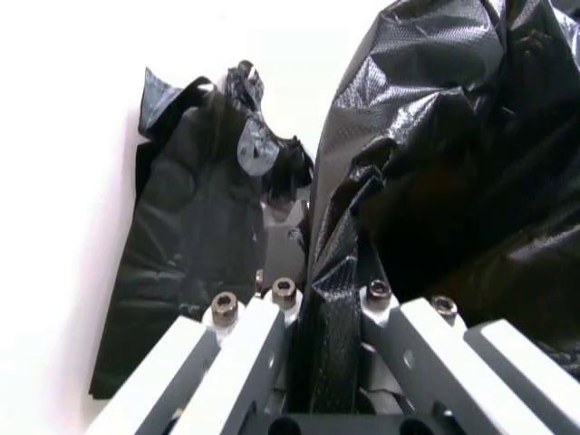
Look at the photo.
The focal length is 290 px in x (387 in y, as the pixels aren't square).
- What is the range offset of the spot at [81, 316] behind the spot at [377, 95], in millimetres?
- About 243 mm
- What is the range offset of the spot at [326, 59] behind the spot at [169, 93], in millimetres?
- About 385 mm
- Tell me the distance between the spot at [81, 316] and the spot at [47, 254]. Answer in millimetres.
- About 70 mm
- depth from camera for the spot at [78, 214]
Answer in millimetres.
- About 347 mm
